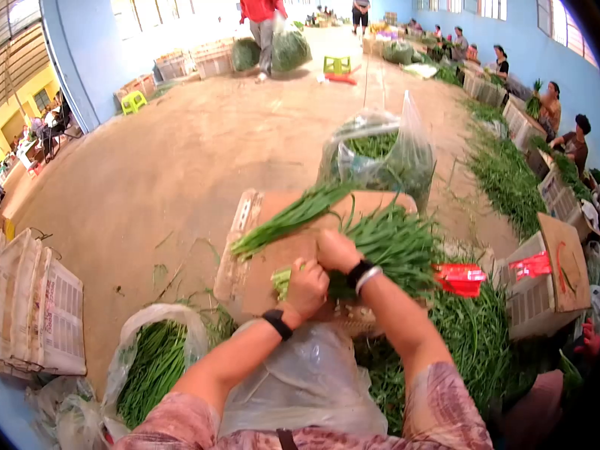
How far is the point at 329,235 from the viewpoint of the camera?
0.432 m

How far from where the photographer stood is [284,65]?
215.5 centimetres

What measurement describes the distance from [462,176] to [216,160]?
5.423 feet

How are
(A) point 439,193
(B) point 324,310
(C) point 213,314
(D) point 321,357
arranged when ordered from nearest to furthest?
(D) point 321,357 < (B) point 324,310 < (C) point 213,314 < (A) point 439,193

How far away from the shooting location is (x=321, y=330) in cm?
45.5

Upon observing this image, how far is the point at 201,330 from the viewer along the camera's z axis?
618 mm

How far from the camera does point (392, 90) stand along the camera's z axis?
2.031 metres

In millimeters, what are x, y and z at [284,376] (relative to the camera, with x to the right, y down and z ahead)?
(-23, 288, 367)

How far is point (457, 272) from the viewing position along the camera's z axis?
51.1 centimetres

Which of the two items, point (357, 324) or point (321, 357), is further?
point (357, 324)

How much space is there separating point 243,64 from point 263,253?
2663 millimetres

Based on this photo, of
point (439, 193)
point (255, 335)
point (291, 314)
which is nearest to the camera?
point (255, 335)

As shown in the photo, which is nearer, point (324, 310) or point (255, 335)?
point (255, 335)

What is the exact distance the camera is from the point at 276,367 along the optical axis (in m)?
0.382

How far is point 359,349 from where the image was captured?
2.275 ft

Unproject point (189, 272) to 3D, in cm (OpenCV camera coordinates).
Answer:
(-49.4, 22.3, 94.6)

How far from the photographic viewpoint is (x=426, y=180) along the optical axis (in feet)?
2.566

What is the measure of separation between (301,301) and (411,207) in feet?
1.605

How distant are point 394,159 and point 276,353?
722mm

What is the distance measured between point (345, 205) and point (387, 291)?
1.209 ft

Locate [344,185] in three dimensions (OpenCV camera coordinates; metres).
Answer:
(0.142, -0.124, 0.710)

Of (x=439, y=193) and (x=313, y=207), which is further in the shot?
(x=439, y=193)

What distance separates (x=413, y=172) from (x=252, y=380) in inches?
31.44
